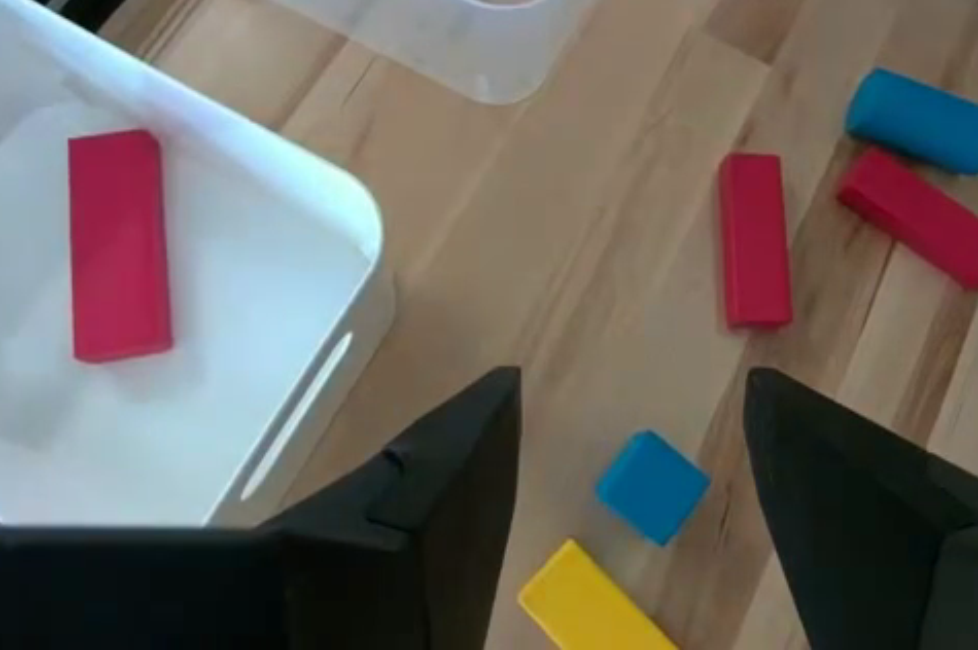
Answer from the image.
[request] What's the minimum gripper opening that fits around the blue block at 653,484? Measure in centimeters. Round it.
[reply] 3
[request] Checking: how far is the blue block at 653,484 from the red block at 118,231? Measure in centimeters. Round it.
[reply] 23
